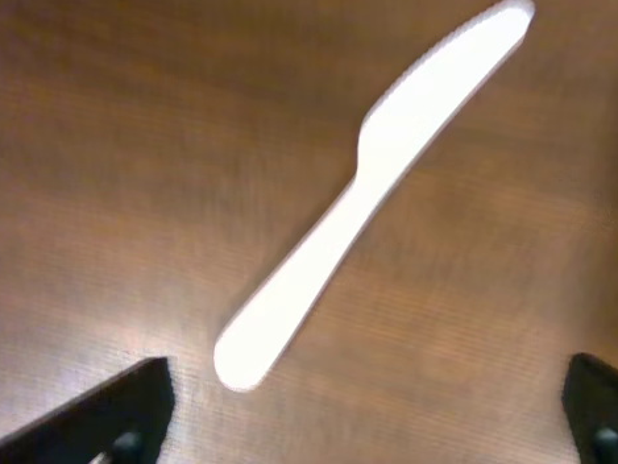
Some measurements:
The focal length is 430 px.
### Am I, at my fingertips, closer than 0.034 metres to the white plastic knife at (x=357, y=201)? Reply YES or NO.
NO.

